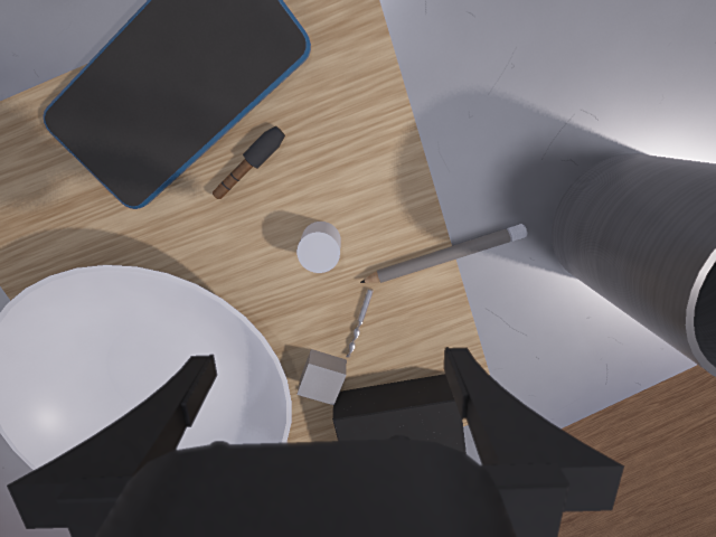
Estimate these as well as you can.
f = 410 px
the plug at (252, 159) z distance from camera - 23.0 centimeters
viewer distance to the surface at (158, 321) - 27.2 centimeters
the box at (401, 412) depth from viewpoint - 27.0 centimeters
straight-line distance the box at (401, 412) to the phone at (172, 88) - 23.5 centimeters
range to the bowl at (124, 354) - 28.0 centimeters
